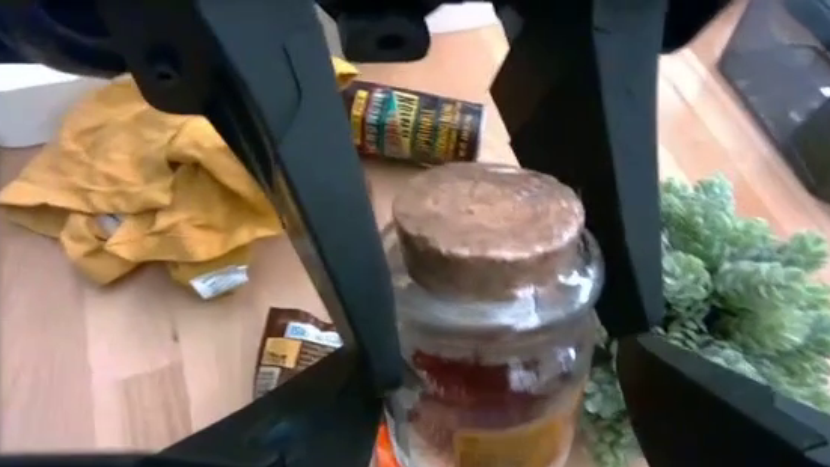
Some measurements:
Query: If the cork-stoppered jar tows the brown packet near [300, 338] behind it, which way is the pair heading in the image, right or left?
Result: Right
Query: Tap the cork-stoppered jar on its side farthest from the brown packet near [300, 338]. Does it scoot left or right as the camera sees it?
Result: Left
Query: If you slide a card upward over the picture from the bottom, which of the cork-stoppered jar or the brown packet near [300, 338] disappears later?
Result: The cork-stoppered jar
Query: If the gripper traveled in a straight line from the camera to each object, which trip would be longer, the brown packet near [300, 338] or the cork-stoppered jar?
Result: The brown packet
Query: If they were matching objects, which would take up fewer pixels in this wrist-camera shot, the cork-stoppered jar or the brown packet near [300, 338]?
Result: The brown packet
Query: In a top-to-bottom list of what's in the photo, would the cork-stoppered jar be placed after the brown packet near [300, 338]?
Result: No
